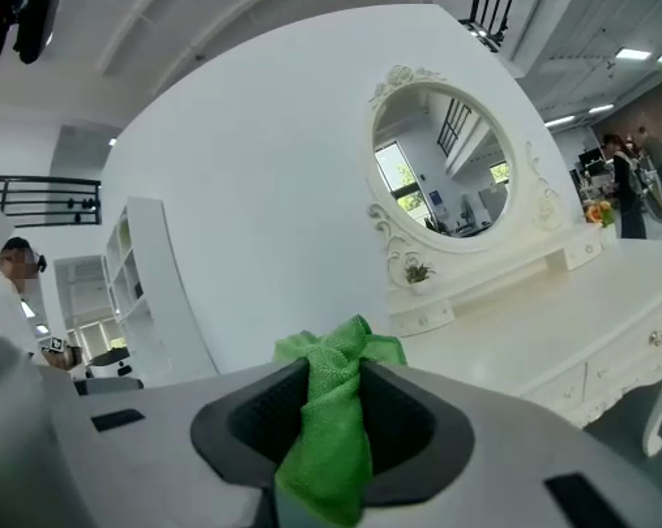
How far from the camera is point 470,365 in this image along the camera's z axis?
310mm

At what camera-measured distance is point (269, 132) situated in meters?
0.77

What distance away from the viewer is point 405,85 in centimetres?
52.5

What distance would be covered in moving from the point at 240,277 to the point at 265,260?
181 mm

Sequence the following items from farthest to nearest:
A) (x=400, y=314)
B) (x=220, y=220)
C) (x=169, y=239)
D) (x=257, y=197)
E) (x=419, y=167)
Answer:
(x=169, y=239)
(x=220, y=220)
(x=257, y=197)
(x=419, y=167)
(x=400, y=314)

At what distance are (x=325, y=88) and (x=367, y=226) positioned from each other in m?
0.63

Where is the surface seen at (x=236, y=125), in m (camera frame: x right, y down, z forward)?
(-0.488, -0.705, 0.828)

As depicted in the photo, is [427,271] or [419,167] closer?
[427,271]

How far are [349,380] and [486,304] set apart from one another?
0.58 metres

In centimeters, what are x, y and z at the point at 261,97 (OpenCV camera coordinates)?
(-34.9, -82.3, 76.5)

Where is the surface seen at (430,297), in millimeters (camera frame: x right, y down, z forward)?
(271, 94, 499)

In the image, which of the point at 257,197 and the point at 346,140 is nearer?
the point at 346,140

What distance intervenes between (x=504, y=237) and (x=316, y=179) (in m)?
0.70

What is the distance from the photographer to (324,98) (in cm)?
67.2

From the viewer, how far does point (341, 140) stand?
676mm

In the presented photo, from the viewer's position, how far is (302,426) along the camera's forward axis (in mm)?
89

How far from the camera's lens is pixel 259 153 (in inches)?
31.46

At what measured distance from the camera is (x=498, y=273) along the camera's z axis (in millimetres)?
498

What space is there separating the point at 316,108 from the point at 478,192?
709mm

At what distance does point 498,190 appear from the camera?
1.694 feet

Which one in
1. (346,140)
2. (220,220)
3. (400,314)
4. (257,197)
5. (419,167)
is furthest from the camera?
(220,220)

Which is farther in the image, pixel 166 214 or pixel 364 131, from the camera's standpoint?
pixel 166 214

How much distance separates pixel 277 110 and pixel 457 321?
3.568 feet
